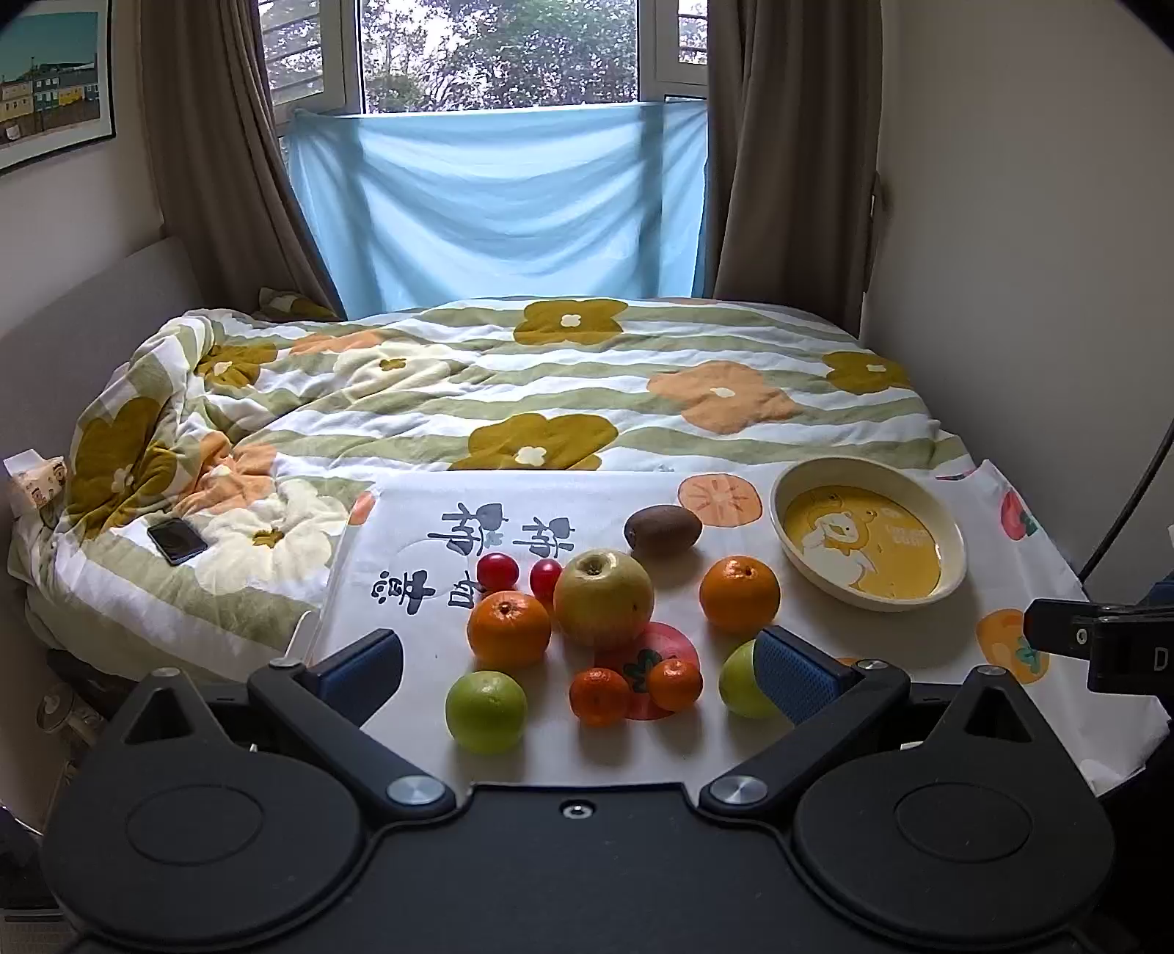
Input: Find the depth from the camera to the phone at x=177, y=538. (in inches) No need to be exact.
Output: 30
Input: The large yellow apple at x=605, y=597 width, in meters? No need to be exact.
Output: 0.07
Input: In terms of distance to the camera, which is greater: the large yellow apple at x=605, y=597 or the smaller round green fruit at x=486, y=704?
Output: large yellow apple
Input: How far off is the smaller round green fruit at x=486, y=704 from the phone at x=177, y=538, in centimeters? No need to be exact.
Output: 77
